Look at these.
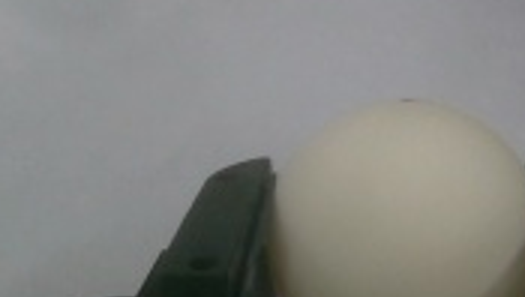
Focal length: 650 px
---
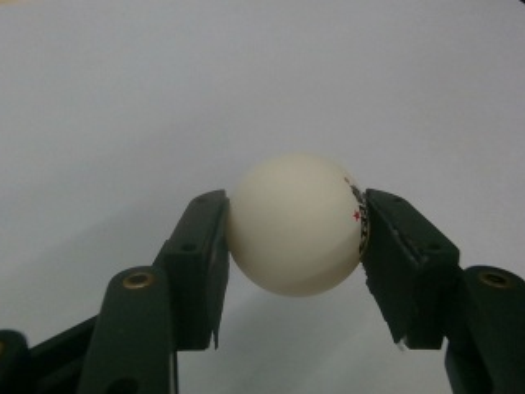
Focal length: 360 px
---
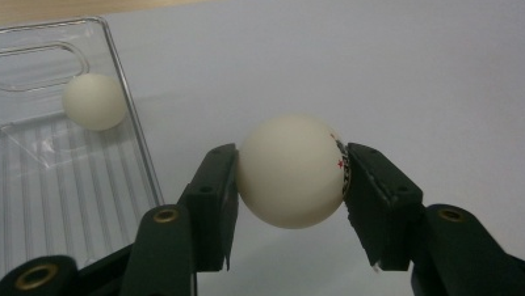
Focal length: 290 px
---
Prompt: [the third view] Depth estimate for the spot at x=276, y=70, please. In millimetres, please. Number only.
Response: 278

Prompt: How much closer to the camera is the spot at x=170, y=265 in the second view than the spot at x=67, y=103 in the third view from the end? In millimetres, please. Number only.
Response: 122

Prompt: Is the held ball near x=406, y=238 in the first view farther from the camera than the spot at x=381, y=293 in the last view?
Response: no

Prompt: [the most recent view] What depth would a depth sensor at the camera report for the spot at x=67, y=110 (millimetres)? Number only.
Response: 191

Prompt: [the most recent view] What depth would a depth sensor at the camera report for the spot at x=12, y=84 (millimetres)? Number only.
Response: 225

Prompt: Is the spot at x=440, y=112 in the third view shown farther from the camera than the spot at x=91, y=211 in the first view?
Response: yes

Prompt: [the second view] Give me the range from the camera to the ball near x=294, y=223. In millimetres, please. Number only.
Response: 72

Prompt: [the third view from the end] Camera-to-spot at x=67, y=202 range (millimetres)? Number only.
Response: 173

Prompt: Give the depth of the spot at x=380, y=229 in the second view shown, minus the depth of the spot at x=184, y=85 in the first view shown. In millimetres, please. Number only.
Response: -120

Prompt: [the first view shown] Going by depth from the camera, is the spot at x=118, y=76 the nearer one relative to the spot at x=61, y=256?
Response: no

